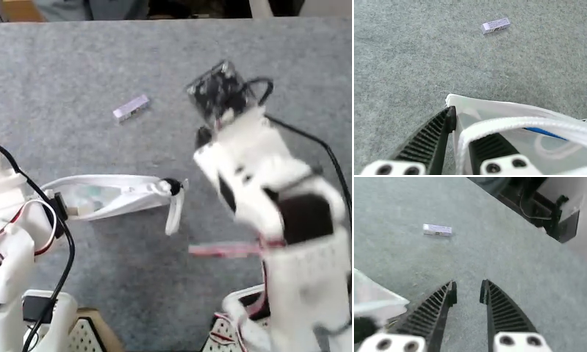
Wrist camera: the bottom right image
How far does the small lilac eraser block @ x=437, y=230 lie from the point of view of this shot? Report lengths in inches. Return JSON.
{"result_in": 14.5}
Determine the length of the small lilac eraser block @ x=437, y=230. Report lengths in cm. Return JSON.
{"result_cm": 6.2}
